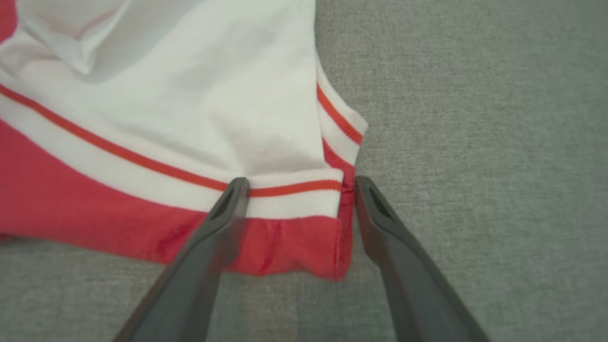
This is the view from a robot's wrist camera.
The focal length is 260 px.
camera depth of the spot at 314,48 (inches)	4.4
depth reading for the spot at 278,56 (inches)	4.3
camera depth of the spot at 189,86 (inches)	3.9
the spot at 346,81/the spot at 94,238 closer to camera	spot at 94,238
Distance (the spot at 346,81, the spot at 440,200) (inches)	2.5
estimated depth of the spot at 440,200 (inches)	4.0
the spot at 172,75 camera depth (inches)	3.9
